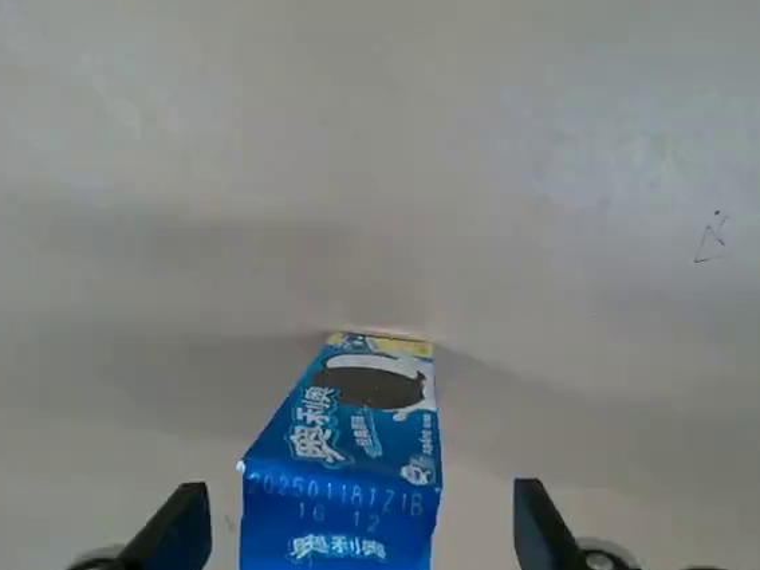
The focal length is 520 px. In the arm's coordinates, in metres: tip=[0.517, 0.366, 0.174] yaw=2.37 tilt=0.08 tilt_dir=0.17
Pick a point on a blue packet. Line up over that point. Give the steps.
Blue packet: at (345, 488)
Where the gripper would land: (367, 479)
Gap right in the picture ≈ -0.006 m
Gap up in the picture ≈ 0.000 m
Picture right, in the arm's axes = (cos(yaw), sin(yaw)) = (cos(2.37), sin(2.37)) = (-0.717, 0.697)
Picture up, in the arm's axes = (-sin(yaw), cos(yaw)) = (-0.697, -0.717)
Move = gap right × picture right + gap up × picture up = -0.006 × (-0.717, 0.697) + 0.000 × (-0.697, -0.717) = (0.004, -0.004) m
Goal = tip + move = (0.517, 0.366) + (0.004, -0.004) = (0.521, 0.362) m
Length of the move = √(0.004² + (-0.004)²) = 0.006 m
Already lined up (within 0.02 m)? 0.006 < 0.02, so yes
